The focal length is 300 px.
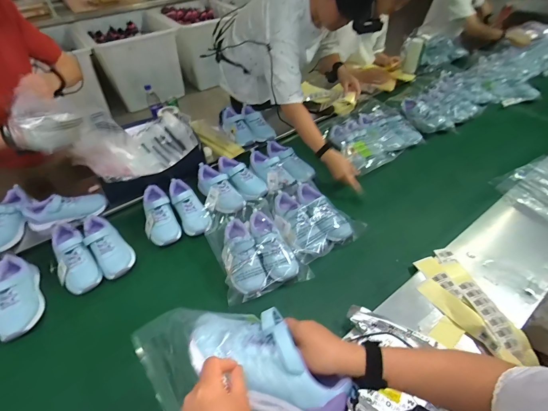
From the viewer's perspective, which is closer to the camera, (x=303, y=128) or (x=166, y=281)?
(x=166, y=281)

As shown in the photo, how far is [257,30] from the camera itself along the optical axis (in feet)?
3.735

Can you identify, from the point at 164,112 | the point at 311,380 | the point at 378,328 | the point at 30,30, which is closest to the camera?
the point at 311,380

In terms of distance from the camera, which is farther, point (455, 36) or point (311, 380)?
point (455, 36)

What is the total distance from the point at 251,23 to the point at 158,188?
0.724m

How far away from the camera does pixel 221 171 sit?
1.098 m

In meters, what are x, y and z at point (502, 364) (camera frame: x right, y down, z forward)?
(0.285, 0.198, 0.372)

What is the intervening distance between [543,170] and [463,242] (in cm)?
38.9

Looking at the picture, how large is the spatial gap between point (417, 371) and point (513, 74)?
1.646 metres

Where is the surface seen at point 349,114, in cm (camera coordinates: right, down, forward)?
(32.6, -39.2, 128.1)

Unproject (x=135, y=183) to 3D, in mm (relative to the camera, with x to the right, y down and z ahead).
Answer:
(-483, -76, 1041)

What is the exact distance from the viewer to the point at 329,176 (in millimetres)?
1095

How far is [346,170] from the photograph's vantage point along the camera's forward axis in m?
1.036

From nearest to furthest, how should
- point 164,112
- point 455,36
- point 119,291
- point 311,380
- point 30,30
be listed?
point 311,380 < point 119,291 < point 30,30 < point 164,112 < point 455,36

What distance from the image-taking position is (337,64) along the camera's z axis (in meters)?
1.256

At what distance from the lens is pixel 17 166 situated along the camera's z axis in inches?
40.40

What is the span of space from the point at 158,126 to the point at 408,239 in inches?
49.20

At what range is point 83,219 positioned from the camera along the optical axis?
933 mm

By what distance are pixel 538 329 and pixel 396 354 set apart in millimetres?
1147

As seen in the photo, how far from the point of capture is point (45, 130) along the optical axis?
2.310 ft

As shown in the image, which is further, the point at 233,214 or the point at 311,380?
the point at 233,214

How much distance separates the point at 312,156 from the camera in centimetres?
111.6

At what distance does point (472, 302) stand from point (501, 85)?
1296 mm
